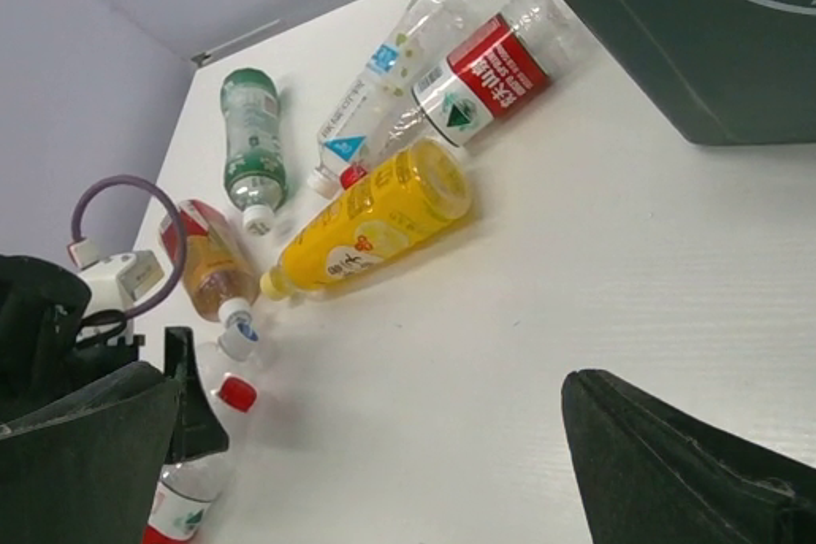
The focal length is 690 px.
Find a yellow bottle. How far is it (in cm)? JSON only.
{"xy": [395, 210], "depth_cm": 52.0}
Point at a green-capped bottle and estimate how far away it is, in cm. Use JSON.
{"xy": [251, 103], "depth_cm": 75.5}
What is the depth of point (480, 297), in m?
0.513
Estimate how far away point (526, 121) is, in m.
0.548
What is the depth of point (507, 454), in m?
0.450
